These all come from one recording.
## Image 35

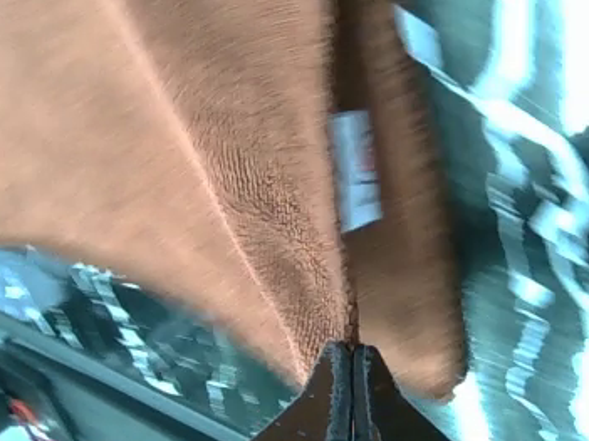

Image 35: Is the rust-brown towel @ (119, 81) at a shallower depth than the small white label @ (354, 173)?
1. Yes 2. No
2
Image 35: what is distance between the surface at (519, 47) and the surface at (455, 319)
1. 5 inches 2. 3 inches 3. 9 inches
2
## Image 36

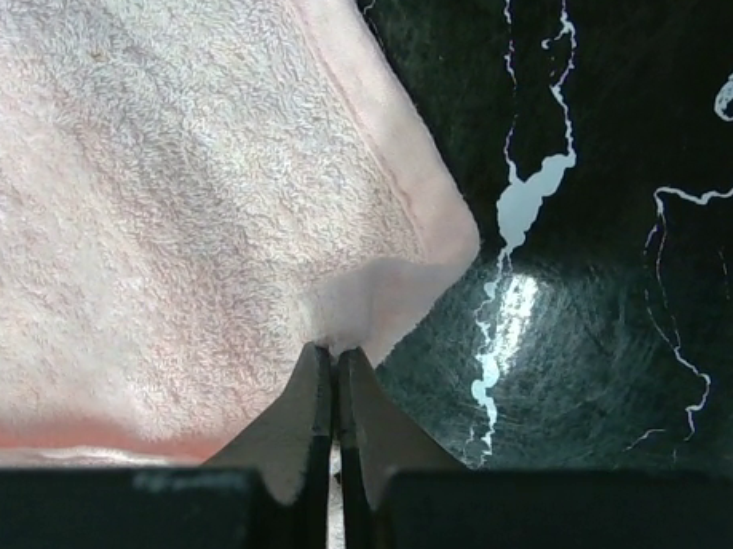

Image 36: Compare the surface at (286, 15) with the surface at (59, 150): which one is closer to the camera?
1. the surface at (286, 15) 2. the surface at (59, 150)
1
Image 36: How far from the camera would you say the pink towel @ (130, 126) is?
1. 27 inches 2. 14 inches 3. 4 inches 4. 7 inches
4
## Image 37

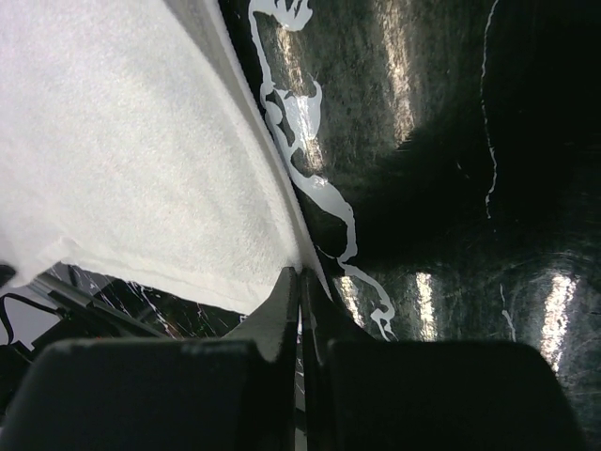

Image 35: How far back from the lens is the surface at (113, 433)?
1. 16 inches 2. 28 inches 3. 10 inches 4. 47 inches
1
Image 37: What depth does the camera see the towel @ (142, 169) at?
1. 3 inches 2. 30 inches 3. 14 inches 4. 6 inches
4
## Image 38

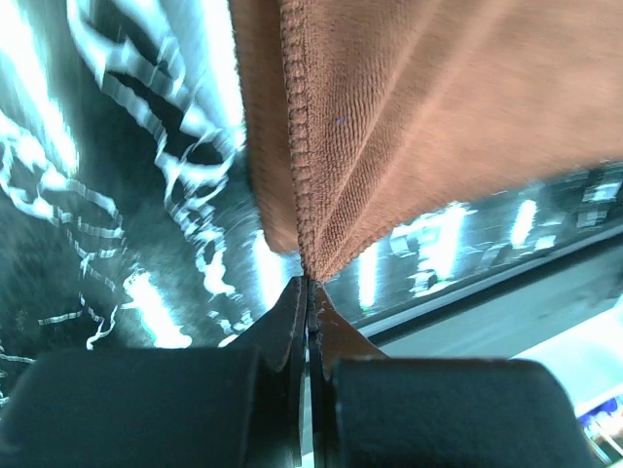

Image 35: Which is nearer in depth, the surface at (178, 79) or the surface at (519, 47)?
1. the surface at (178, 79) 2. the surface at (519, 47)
2
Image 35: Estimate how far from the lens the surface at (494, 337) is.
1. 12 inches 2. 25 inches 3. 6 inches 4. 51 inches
3
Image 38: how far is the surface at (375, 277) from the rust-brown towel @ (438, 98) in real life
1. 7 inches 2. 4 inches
2
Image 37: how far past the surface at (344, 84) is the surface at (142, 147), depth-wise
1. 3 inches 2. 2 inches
2
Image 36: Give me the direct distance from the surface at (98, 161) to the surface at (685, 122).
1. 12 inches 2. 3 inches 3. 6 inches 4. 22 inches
3
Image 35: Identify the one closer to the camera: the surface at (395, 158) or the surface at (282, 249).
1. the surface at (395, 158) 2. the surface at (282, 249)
1
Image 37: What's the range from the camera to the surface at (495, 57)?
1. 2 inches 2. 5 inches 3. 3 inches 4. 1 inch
3
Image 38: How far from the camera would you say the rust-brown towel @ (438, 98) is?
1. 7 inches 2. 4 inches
1
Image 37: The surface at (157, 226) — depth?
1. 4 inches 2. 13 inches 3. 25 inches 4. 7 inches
4
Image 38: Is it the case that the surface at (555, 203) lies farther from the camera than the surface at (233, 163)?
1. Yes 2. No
1
